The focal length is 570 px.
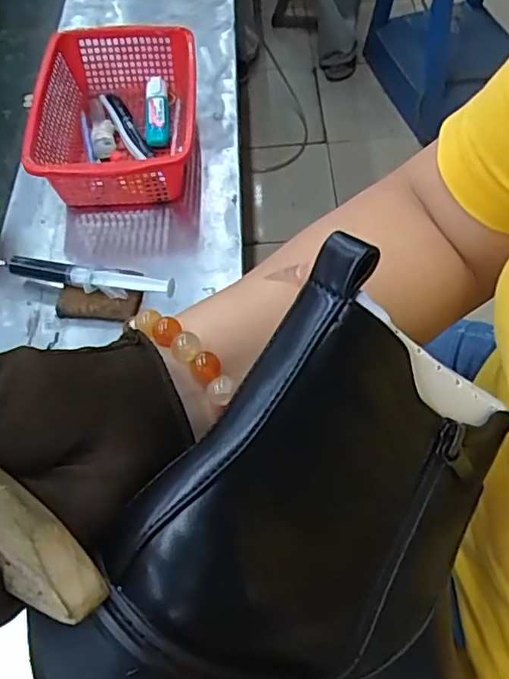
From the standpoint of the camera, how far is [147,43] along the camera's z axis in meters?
0.62

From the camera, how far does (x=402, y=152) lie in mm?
1717

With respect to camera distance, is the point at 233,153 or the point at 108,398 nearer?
the point at 108,398

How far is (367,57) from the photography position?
1.90m

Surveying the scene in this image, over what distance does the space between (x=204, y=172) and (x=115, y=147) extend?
97 mm

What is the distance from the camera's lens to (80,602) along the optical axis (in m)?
0.16

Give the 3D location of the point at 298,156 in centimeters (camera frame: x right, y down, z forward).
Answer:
(13.3, -55.9, 176.1)

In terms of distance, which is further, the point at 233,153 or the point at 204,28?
the point at 204,28

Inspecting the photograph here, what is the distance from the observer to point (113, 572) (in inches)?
7.24

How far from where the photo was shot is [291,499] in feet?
0.67

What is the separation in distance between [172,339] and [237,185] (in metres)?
0.38

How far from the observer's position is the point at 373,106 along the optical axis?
1.82 m

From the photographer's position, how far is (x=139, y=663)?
0.17 meters

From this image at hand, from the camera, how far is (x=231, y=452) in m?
0.18

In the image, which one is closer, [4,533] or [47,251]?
[4,533]

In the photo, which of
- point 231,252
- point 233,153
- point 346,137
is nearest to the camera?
point 231,252

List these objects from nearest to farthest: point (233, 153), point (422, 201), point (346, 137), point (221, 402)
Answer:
point (221, 402) < point (422, 201) < point (233, 153) < point (346, 137)

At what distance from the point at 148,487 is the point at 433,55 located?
5.713 feet

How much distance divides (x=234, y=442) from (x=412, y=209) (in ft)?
0.55

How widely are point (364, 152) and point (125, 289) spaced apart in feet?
4.69

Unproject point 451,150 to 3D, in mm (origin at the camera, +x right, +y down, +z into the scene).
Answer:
(93, -89, 272)

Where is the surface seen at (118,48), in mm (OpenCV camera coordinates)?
(-148, -314, 618)

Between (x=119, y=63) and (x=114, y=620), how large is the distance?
0.61 m
